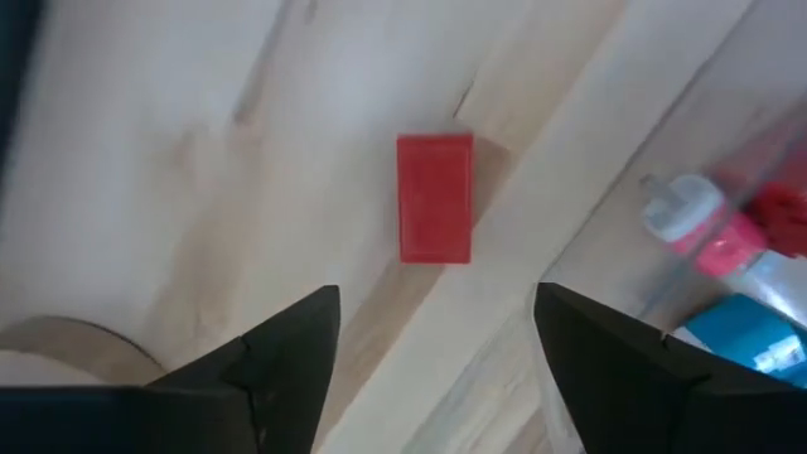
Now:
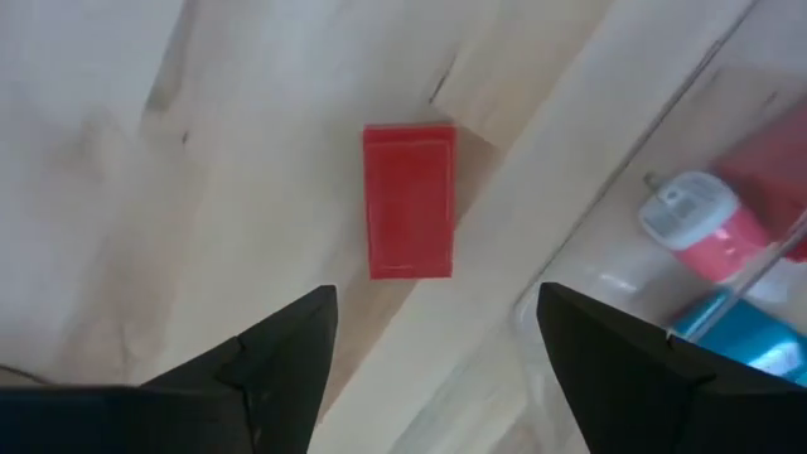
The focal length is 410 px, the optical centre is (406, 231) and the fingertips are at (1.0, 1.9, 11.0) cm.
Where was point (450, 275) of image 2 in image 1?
[470, 262]
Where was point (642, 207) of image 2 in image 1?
[645, 208]
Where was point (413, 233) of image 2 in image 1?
[438, 223]
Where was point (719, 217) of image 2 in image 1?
[705, 211]
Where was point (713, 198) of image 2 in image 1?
[700, 195]
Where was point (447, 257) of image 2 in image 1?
[467, 245]
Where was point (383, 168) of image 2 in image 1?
[413, 169]
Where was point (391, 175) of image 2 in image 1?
[419, 175]
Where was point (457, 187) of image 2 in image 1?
[474, 187]
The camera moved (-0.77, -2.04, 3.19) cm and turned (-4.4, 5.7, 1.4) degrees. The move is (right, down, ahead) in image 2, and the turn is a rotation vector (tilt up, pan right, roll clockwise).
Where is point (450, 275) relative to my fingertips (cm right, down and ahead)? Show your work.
Match in image 1: (470, 262)
Lens distortion: small
Corrected for the turn = (470, 262) rotated by (4.4, -5.7, -1.4) degrees = (429, 229)
Disparity in y = 229 - 275 = -46 px
Pixels from centre = 229 - 231 = -2 px
Depth = (focal length * move down - pixels from centre * move ahead) / disparity = (410 * (-2.04) - (-2) * 3.19) / (-46) = (-836.4 - (-6.38)) / (-46) = -830.02 / (-46) = 18.0 cm
Right of the camera = (x - centre x) * depth / focal length = (450 - 406) * 18.0 / 410 = 1.9 cm
Down from the camera = (y - centre y) * depth / focal length = (275 - 231) * 18.0 / 410 = 1.9 cm
Offset = (right, down, depth) - fingertips = (1.9, 1.9, 18.0) - (1.0, 1.9, 11.0) = (0.9, 0.0, 7.0) cm
Between the fingers? no
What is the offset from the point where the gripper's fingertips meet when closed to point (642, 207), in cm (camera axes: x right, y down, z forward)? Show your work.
Match in image 1: (645, 208)
Lens distortion: small
Corrected for the turn = (645, 208) rotated by (4.4, -5.7, -1.4) degrees = (594, 173)
Disparity in x = 594 - 642 = -48 px
Pixels from centre = 594 - 406 = 188 px
Depth = (focal length * move right - pixels from centre * move ahead) / disparity = (410 * (-0.77) - 188 * 3.19) / (-48) = (-315.7 - 599.72) / (-48) = -915.42 / (-48) = 19.1 cm
Right of the camera = (x - centre x) * depth / focal length = (642 - 406) * 19.1 / 410 = 11.0 cm
Down from the camera = (y - centre y) * depth / focal length = (207 - 231) * 19.1 / 410 = -1.1 cm
Offset = (right, down, depth) - fingertips = (11.0, -1.1, 19.1) - (1.0, 1.9, 11.0) = (10.0, -3.0, 8.1) cm
Between the fingers? no
